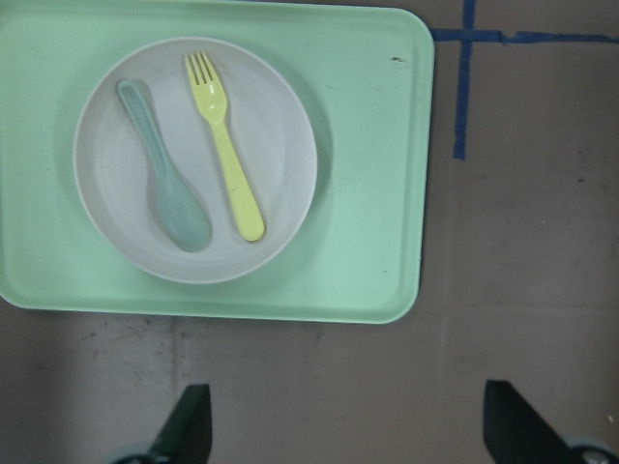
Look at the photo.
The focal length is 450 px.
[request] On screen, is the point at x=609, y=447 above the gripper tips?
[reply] No.
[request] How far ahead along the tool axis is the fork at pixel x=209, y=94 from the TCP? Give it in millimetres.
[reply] Around 230 millimetres forward.
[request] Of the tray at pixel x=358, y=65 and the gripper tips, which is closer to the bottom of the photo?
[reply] The gripper tips are nearer the bottom of the photo than the tray at pixel x=358, y=65.
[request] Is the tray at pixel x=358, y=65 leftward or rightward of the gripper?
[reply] Confirmed: right.
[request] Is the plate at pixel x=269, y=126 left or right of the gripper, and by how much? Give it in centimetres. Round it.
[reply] 5 centimetres to the left to line up with the plate at pixel x=269, y=126.
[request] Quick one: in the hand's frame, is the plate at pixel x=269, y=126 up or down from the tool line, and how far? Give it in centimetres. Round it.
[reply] The TCP, moving up or down in the gripper's own frame to center on the plate at pixel x=269, y=126, needs to go 13 centimetres up.
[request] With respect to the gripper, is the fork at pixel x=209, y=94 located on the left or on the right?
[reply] Left.
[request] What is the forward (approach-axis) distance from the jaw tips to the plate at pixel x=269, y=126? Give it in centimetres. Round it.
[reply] 24 centimetres from the fingertips.
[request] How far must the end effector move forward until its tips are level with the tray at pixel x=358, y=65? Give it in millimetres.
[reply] It's 240 millimetres.
